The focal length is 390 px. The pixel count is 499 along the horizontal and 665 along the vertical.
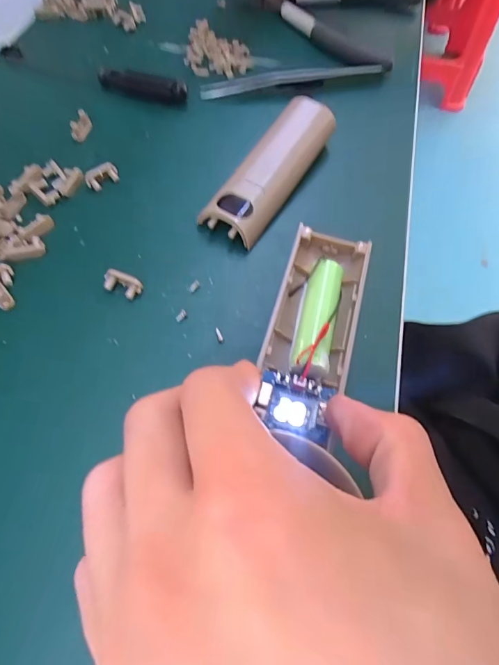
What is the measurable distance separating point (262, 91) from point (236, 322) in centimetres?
17.8

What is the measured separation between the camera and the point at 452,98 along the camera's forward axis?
4.404ft

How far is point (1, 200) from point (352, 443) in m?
0.217

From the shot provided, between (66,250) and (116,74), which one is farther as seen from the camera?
(116,74)

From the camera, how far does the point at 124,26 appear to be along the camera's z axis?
0.299 metres

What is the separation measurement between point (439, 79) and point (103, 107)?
55.58 inches

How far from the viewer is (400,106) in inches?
11.28

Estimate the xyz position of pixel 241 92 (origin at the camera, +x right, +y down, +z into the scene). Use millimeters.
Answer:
(-5, -164, 268)

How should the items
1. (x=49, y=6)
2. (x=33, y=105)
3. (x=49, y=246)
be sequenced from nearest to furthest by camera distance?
(x=49, y=246), (x=33, y=105), (x=49, y=6)

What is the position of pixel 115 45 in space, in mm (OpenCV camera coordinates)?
(-100, -215, 293)

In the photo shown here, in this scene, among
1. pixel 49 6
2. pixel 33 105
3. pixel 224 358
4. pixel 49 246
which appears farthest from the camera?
pixel 49 6

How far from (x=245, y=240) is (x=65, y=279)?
95mm

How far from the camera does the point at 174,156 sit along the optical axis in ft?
0.817

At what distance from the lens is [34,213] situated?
0.714 feet

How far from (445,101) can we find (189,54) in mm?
1402

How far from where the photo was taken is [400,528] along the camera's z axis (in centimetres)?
8.5

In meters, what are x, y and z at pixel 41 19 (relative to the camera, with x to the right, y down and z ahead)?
(-0.161, -0.242, 0.302)

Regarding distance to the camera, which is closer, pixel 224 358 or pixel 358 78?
pixel 224 358

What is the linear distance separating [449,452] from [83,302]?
27.3cm

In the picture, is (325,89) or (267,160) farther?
(325,89)

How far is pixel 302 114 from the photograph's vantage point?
237 mm

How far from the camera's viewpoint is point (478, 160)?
1449mm

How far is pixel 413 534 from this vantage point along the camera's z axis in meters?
0.084
